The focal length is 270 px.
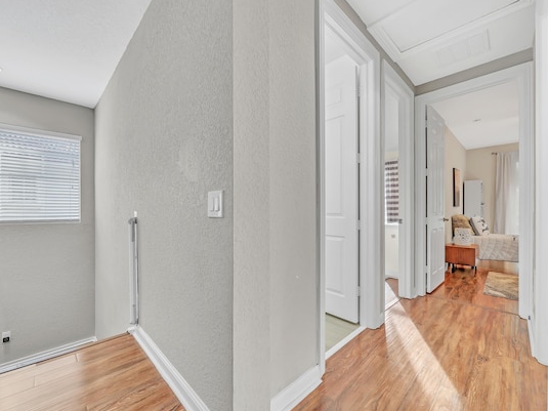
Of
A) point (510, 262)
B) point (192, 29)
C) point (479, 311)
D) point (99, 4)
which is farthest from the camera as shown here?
point (510, 262)

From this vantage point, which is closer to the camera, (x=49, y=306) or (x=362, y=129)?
(x=362, y=129)

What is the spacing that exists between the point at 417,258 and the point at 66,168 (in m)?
4.55

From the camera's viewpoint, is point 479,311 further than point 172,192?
Yes

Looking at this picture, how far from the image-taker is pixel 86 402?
52.4 inches

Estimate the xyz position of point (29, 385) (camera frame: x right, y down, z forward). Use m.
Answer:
(-1.42, 1.05, 1.43)

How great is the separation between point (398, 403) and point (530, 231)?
6.78 feet

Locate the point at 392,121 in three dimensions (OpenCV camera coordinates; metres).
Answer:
(1.71, -1.22, 4.05)

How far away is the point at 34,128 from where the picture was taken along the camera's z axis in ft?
9.94

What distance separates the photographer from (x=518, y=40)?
2573 mm

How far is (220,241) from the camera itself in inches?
44.9

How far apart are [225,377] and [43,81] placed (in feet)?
11.7

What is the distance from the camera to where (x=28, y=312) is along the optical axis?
2.97 metres

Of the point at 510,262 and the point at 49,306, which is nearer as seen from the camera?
the point at 49,306

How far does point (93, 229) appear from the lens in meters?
3.52

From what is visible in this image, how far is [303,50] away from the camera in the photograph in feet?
5.05

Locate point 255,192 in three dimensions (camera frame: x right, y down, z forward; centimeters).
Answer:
(-9, -6, 118)

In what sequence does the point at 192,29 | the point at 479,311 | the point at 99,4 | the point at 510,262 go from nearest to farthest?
the point at 192,29, the point at 99,4, the point at 479,311, the point at 510,262

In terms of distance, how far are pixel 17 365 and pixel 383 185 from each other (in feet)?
14.8

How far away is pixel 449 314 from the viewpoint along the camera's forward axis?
2740 millimetres

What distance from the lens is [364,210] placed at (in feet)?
7.71

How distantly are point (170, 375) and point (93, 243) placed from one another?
282cm

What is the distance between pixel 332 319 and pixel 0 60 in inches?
157
